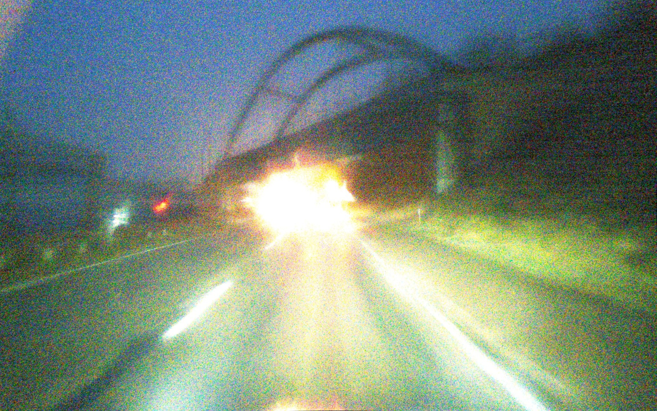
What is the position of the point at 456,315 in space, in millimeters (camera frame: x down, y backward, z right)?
(1544, -7892, 1755)

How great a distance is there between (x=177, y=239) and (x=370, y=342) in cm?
1695

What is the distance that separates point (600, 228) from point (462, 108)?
62.4 ft

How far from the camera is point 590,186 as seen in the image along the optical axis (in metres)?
12.7

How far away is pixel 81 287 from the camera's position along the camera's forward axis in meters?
9.92

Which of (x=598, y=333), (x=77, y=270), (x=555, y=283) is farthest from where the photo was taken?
(x=77, y=270)

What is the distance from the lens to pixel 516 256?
13291 mm

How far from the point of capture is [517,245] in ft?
46.3

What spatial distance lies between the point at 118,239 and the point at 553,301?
13310mm

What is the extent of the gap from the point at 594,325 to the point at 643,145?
23.5ft

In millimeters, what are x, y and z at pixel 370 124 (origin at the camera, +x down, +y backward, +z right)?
(-5063, -37698, 2499)

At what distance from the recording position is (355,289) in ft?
33.0

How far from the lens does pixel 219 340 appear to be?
21.2ft

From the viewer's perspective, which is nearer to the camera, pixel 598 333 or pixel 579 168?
pixel 598 333

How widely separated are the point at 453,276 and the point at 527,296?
2.57 m

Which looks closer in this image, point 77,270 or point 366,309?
point 366,309

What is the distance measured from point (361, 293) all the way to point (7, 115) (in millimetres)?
15609

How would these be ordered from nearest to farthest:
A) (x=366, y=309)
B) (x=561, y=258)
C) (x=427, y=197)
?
(x=366, y=309)
(x=561, y=258)
(x=427, y=197)

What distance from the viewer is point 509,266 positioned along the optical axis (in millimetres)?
12530

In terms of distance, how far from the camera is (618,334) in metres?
5.98

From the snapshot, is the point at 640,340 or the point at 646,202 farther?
the point at 646,202

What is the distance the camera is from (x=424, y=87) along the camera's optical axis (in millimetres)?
29881

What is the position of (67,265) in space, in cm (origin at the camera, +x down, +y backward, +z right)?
(140, -1272, -613)
